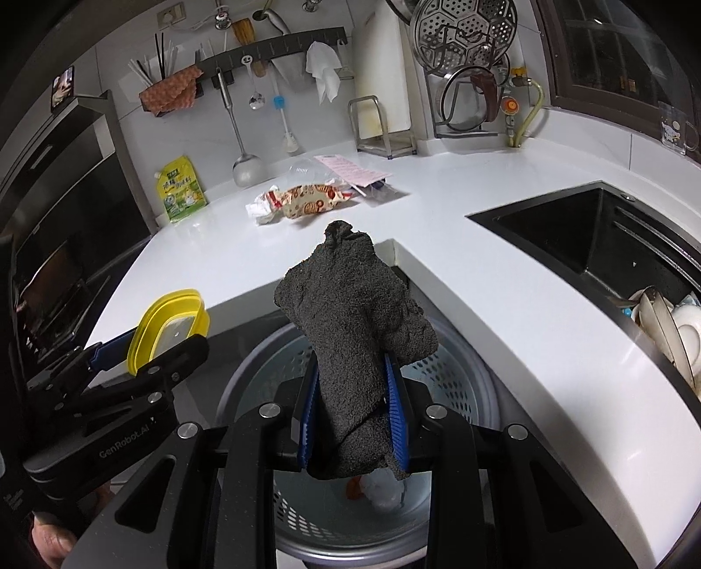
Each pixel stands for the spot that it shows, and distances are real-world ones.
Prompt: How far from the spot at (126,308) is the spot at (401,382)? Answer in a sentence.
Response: The spot at (401,382) and the spot at (126,308) are 43 centimetres apart.

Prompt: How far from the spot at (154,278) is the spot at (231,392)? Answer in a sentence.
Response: The spot at (231,392) and the spot at (154,278) are 27 centimetres apart.

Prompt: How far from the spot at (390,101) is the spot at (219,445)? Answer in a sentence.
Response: The spot at (219,445) and the spot at (390,101) are 64 centimetres apart.

